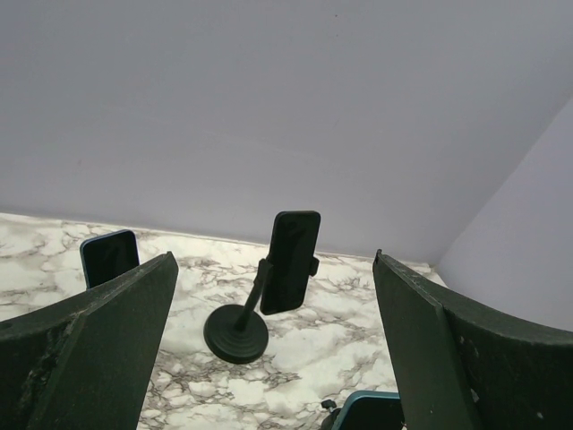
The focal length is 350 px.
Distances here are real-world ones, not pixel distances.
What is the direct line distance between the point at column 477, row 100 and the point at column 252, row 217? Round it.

0.55 meters.

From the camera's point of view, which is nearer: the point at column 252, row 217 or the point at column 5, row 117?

The point at column 5, row 117.

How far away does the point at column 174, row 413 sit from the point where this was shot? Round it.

0.47 meters.

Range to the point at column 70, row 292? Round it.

0.55 meters.

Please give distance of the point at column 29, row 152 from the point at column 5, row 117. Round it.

0.06 meters.

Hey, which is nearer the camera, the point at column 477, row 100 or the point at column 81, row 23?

The point at column 81, row 23.

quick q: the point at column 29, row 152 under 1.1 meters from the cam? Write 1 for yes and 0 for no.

1

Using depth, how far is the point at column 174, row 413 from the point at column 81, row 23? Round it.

0.56 meters.

